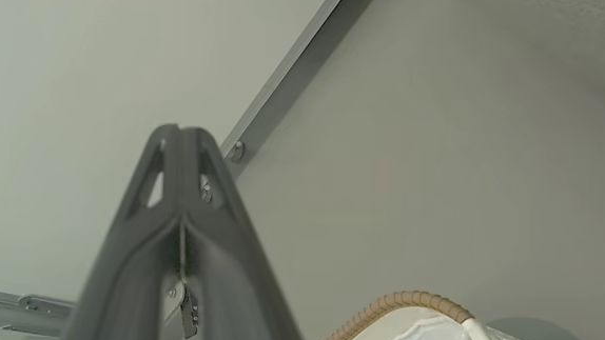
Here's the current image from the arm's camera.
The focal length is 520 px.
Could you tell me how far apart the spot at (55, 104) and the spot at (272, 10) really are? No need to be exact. 33 cm.
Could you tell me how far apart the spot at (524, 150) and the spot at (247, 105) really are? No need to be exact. 37 cm.
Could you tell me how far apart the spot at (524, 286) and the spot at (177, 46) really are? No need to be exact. 46 cm.
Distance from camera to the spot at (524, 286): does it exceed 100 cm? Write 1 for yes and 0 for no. 0
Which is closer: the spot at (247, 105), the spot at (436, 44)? The spot at (436, 44).
